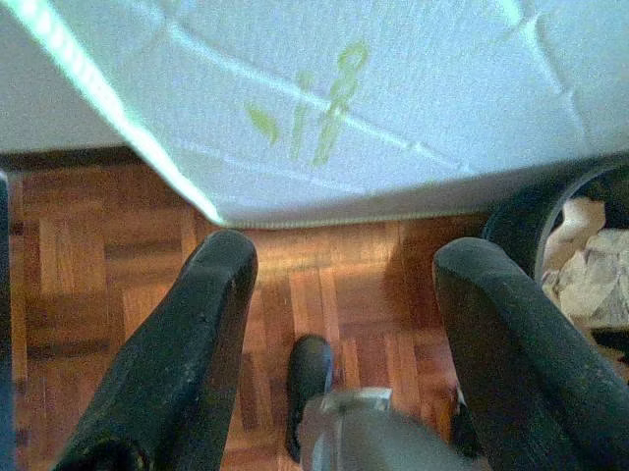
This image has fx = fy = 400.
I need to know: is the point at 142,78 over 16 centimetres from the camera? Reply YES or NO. YES
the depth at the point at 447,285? around 9.7 centimetres
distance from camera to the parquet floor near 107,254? around 65.8 centimetres
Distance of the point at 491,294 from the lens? around 7.4 centimetres
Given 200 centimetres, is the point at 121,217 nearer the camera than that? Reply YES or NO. YES
